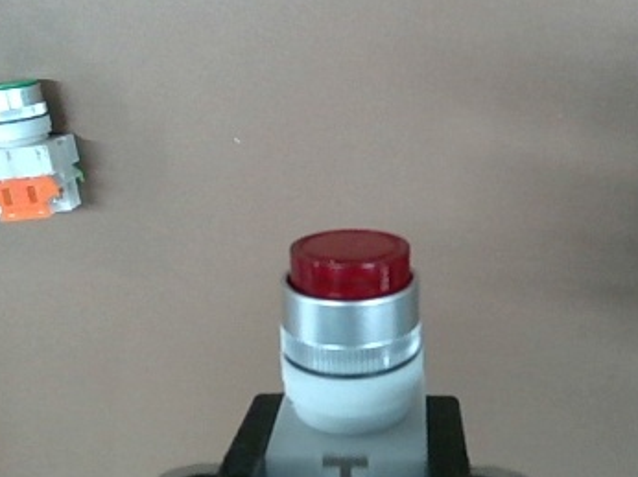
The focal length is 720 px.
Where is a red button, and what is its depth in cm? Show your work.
Position in the image: (338, 266)
Edges: (292, 265), (410, 265)
Size in the image = 410 - 292 = 118 px
Actual size: about 2.2 cm
Distance = focal length * actual size / size in the image = 720 * 2.2 / 118 = 13.4 cm
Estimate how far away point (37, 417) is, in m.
0.391
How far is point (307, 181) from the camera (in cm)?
35.6
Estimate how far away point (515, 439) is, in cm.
39.7
